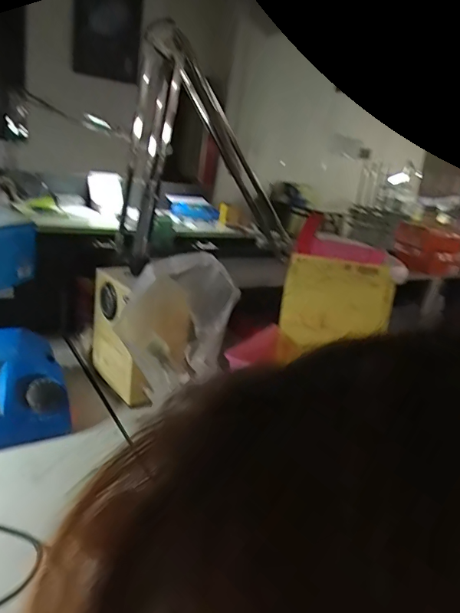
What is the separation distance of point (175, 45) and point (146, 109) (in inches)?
3.90

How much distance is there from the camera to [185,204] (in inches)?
92.61

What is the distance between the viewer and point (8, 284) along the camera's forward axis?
0.573 metres

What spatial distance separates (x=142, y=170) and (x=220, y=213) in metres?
1.728

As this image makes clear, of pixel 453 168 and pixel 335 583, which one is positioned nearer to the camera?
pixel 335 583

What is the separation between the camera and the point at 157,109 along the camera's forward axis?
68.7cm

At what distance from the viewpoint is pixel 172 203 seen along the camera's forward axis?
2301mm

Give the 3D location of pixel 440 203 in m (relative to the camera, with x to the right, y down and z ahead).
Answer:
(0.599, -0.293, 1.270)

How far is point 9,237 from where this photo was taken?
543 millimetres

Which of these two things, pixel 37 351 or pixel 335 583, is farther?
pixel 37 351

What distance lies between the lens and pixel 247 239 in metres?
2.223

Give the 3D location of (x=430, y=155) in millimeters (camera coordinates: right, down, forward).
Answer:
(535, -402, 1191)

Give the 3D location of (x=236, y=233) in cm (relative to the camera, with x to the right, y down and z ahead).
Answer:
(3.3, -36.5, 222.8)

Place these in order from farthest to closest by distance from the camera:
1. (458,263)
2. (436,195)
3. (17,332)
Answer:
(436,195) → (458,263) → (17,332)

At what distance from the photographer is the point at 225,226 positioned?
2.258m

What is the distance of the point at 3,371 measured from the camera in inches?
20.24

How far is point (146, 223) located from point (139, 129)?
0.454 feet

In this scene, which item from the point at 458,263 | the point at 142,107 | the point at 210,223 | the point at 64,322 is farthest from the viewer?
the point at 210,223

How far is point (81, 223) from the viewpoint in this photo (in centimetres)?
189.3

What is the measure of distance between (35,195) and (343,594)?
6.553ft

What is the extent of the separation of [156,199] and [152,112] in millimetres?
136

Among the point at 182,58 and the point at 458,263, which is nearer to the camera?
the point at 182,58

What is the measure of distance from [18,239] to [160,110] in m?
0.303
